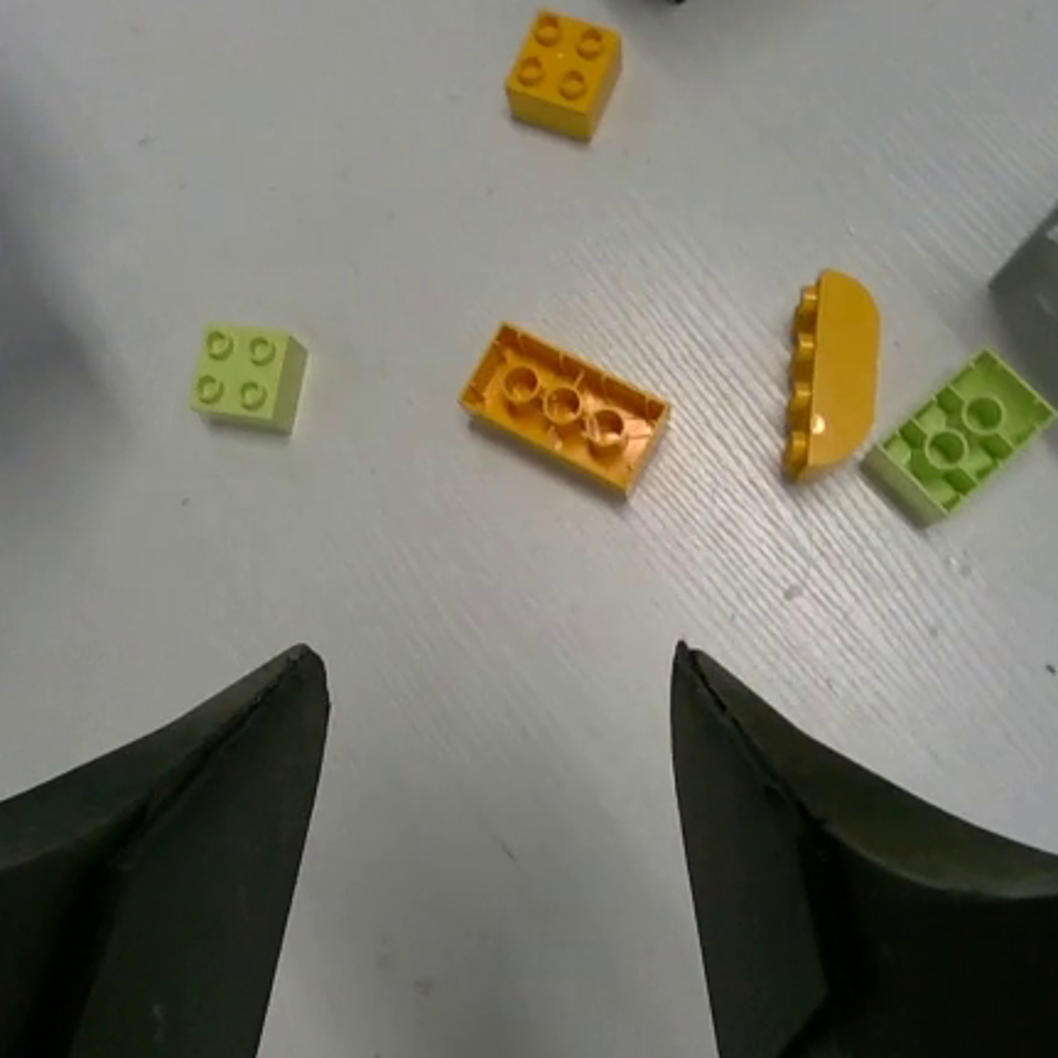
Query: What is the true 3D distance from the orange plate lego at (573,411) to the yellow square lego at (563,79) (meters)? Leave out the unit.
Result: 0.115
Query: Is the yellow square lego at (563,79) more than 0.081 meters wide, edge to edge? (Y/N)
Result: N
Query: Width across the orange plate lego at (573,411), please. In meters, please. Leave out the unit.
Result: 0.033
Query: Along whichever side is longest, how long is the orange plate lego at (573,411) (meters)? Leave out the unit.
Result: 0.064
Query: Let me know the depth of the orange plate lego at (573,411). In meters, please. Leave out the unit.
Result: 0.327
